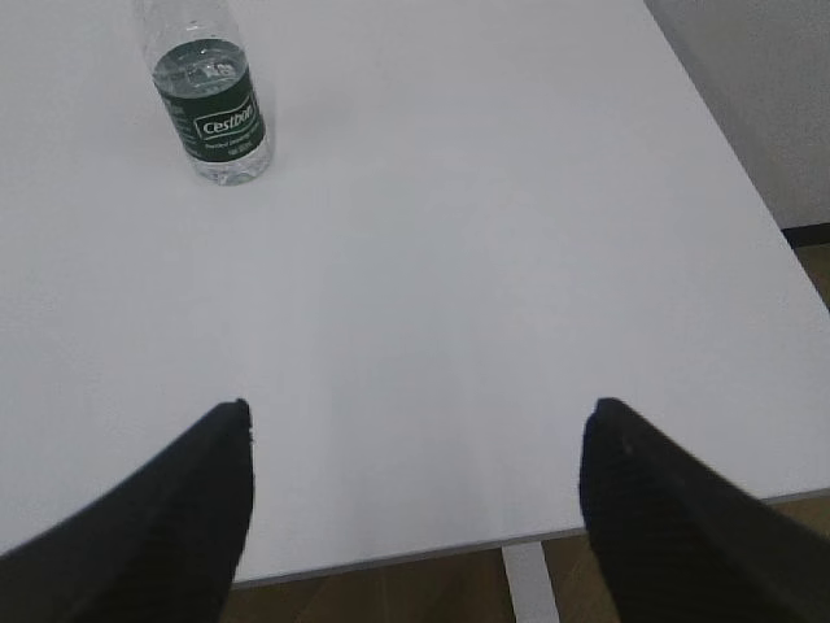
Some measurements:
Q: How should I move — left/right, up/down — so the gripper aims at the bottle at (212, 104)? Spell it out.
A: left: twelve centimetres, up: one centimetre
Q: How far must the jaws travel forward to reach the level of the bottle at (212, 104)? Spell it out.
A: thirty centimetres
